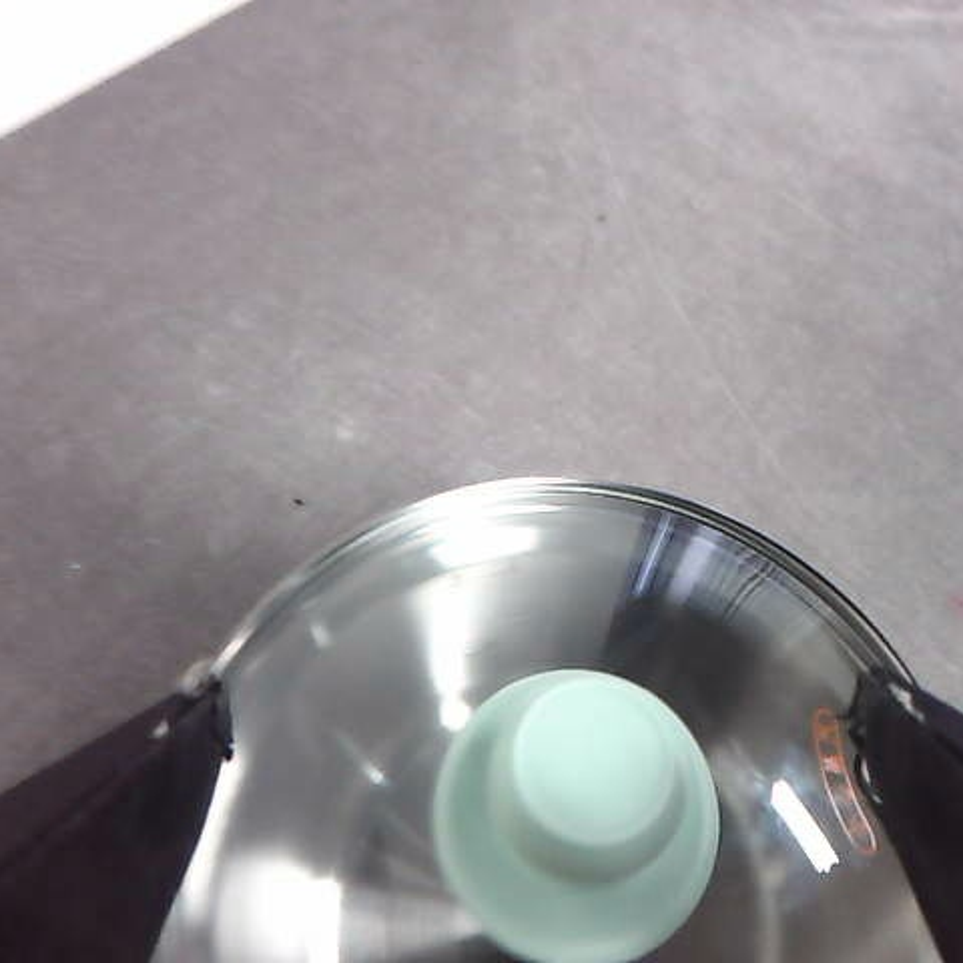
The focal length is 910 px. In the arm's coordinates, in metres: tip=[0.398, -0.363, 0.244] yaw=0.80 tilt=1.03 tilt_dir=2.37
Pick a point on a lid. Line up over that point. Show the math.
Lid: pixel (424, 801)
Where the gripper would land: (552, 763)
Error right in the picture: about -0.025 m
Error up in the picture: about 0.007 m (as if seen from straight overhead; perspective puts the point's pixel below the landing spot)
Picture right, in the arm's axes = (cos(yaw), sin(yaw)) = (cos(0.80), sin(0.80)) = (0.697, 0.717)
Picture up, in the arm's axes = (-sin(yaw), cos(yaw)) = (-0.717, 0.697)
Move = error right * picture right + error up * picture up = -0.025 * (0.697, 0.717) + 0.007 * (-0.717, 0.697) = (-0.022, -0.013) m
Target = tip + move = (0.398, -0.363) + (-0.022, -0.013) = (0.376, -0.376) m
Distance to move = sqrt((-0.022)^2 + (-0.013)^2) = 0.026 m
Already lined up (within 0.02 m)? 0.026 >= 0.02, so no
